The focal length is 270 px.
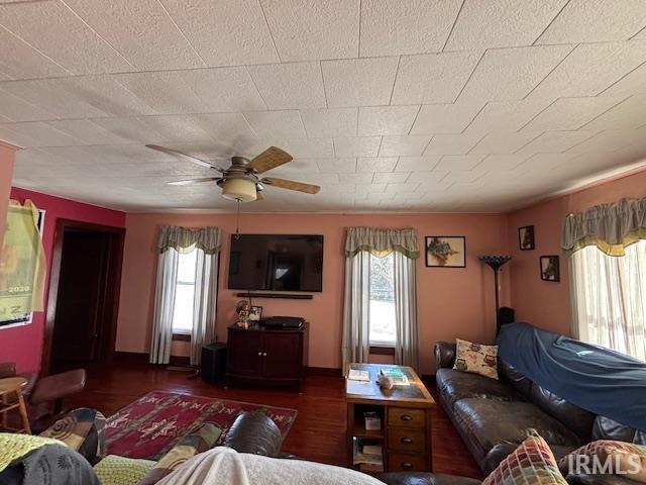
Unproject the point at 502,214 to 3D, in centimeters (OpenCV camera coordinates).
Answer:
(259, -40, 395)

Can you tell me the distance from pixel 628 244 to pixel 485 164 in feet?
4.14

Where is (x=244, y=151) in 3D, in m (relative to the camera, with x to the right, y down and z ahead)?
(-0.57, -0.67, 2.00)

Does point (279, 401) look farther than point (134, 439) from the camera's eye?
Yes

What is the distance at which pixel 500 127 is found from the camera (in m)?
1.63

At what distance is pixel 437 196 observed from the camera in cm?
317

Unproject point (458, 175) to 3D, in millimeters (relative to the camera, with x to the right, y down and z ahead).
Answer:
(1216, -601, 2447)

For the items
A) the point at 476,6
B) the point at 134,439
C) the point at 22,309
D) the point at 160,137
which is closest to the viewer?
the point at 476,6

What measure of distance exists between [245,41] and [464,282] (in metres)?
3.94

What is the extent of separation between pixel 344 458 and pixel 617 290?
8.82ft

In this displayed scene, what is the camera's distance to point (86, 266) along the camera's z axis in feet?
14.5

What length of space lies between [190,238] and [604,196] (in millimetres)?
4995

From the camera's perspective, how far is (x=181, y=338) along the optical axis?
14.1ft

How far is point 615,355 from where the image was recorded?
6.73 ft

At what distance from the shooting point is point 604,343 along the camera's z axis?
2.42m

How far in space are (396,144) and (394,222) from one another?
235 centimetres

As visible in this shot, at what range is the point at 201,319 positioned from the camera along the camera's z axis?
4.18 m

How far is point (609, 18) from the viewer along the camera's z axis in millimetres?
918

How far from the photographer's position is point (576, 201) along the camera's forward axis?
270cm

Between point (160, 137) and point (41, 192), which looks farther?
point (41, 192)

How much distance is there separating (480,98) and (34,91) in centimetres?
223

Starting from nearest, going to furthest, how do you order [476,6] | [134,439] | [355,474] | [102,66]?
1. [355,474]
2. [476,6]
3. [102,66]
4. [134,439]

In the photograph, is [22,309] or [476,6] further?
[22,309]
